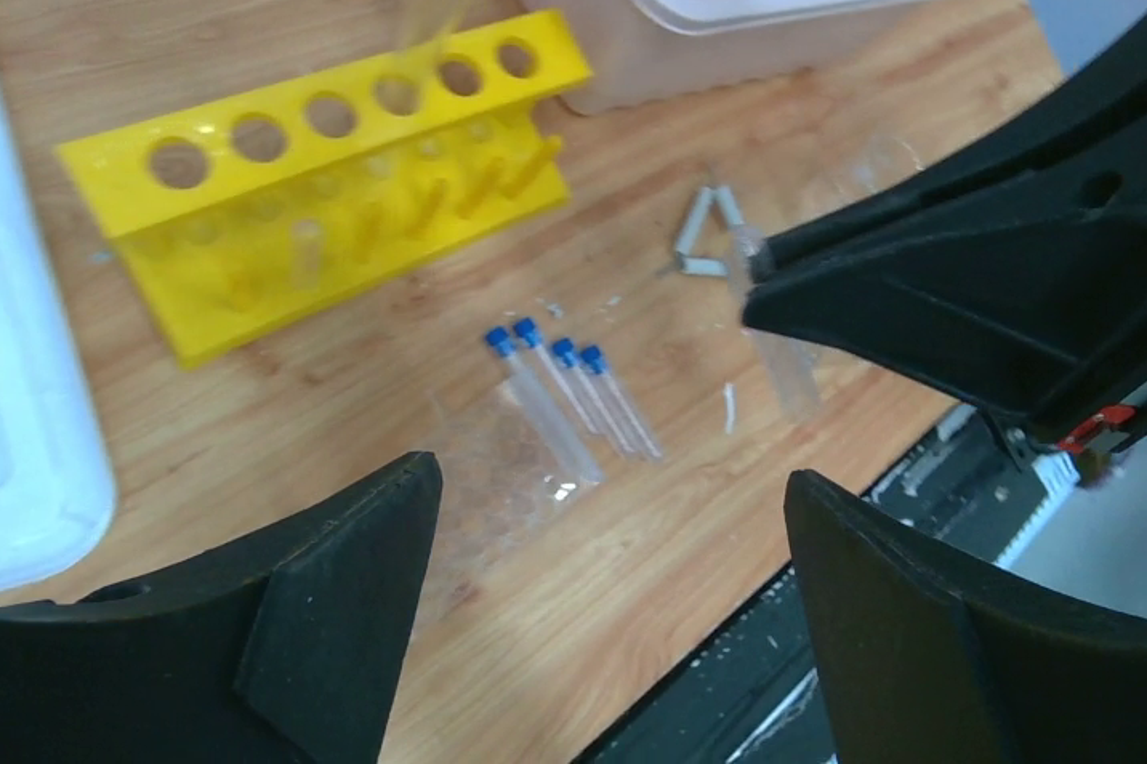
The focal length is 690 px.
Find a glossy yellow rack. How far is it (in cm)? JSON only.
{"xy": [370, 199], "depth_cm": 37.4}
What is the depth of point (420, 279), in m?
0.39
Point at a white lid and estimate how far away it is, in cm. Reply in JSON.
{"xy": [16, 476], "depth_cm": 29.9}
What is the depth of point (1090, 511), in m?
0.61
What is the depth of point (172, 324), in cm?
32.6
